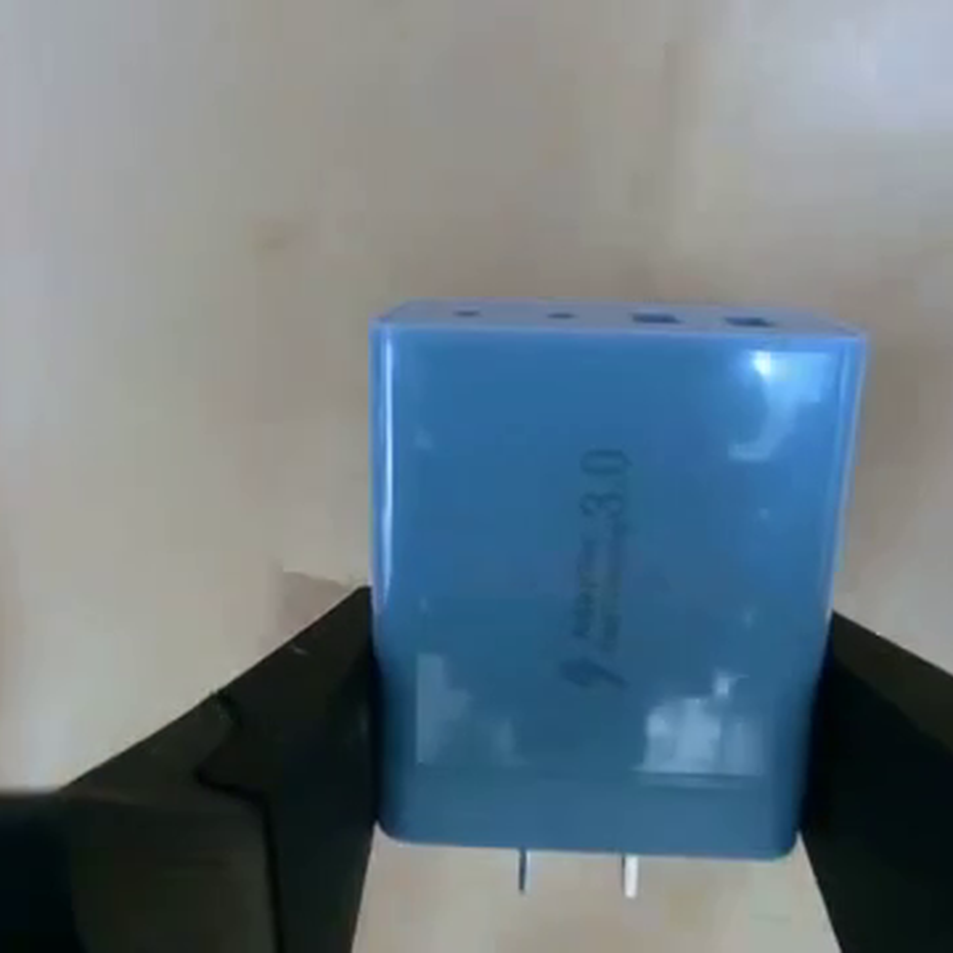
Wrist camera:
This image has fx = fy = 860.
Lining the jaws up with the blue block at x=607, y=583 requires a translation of 0 mm to the right and 18 mm up.
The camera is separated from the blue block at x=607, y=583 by 81 mm.
